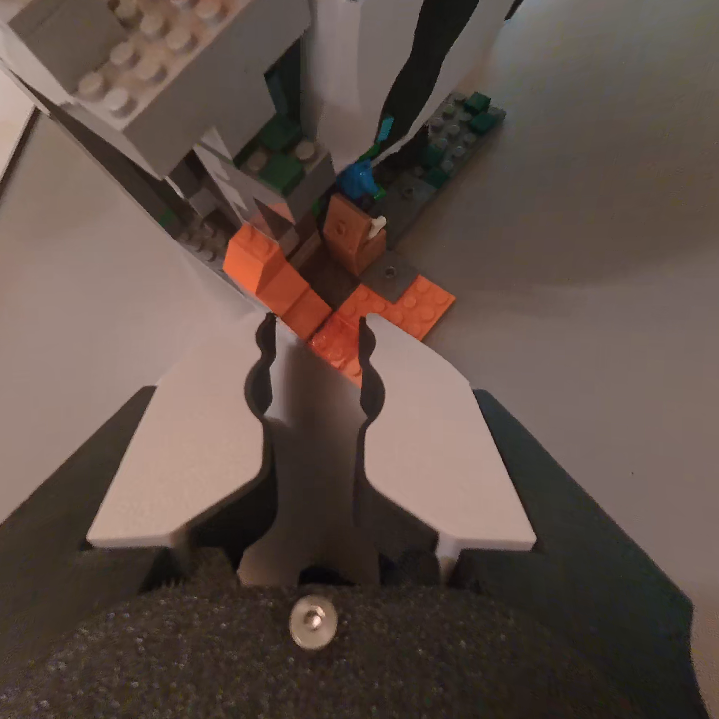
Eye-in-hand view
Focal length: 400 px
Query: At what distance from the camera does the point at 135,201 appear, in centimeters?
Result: Roughly 14.3 cm.
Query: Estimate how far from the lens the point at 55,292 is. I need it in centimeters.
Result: About 17.0 cm.
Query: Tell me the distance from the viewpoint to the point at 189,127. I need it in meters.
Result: It's 0.075 m away.
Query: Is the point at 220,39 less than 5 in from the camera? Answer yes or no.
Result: yes
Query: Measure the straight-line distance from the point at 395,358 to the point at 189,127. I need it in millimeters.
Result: Approximately 69 mm.
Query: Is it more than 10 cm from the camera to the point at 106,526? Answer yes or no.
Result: no
